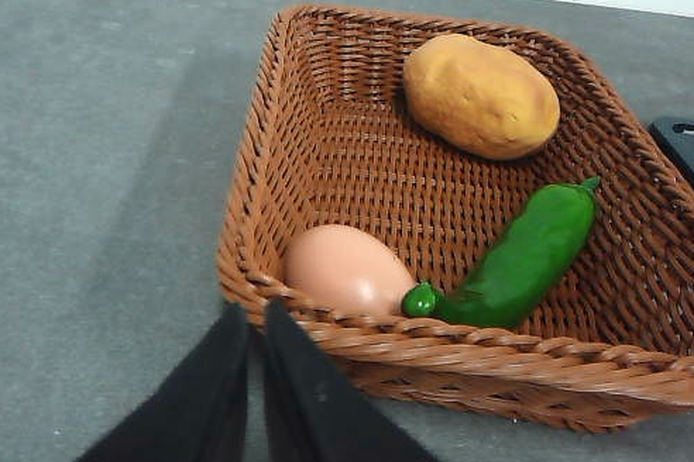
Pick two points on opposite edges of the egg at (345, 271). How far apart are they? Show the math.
Actual span: about 4.8 cm
Edges: (292, 243), (401, 300)
Span in the image = sqrt((401 - 292)^2 + (300 - 243)^2) = 123 px
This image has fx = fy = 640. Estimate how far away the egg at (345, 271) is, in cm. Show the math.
Depth = focal length * actual span / span in the image = 640 * 4.8 / 123 = 25.0 cm
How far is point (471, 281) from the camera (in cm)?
25.8
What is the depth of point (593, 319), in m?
0.28
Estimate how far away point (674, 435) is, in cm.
24.8
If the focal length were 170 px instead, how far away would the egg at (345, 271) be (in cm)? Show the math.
Depth = focal length * actual span / span in the image = 170 * 4.8 / 123 = 6.6 cm
